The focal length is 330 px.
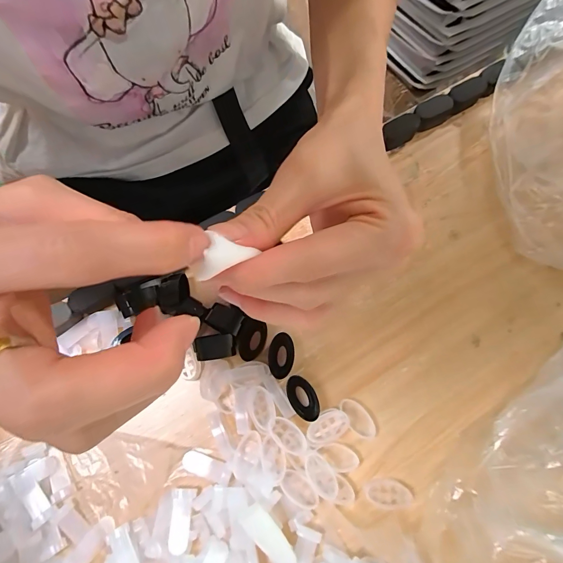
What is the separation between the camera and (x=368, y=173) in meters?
0.15

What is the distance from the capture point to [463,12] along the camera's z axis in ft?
1.46

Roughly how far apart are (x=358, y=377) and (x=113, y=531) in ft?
0.69

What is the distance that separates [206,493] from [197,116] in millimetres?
330

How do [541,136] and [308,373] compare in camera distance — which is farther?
[541,136]

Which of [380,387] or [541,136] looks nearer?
[380,387]

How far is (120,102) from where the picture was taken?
0.24m

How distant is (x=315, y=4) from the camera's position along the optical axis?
0.27 metres

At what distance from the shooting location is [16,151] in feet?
1.05

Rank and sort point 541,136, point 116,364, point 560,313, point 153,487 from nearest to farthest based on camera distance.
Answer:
point 116,364, point 153,487, point 560,313, point 541,136

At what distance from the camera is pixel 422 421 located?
0.848 ft

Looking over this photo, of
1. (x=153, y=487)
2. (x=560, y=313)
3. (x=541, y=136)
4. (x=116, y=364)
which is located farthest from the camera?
(x=541, y=136)

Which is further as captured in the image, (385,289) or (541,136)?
(541,136)

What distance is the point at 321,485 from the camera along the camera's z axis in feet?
0.77

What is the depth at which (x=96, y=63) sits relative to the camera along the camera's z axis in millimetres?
203

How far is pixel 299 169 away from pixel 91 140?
0.27 metres

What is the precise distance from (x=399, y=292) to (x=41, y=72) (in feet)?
0.95

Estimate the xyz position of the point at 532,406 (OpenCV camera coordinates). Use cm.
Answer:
(17.1, 8.5, 22.7)

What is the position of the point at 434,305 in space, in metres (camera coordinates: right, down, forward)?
(0.127, 0.020, 0.277)

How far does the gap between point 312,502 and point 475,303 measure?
0.20 meters

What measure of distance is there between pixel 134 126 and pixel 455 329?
34.9 centimetres

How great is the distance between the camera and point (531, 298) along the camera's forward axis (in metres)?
0.28

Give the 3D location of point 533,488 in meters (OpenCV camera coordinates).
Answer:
(0.171, 0.141, 0.226)
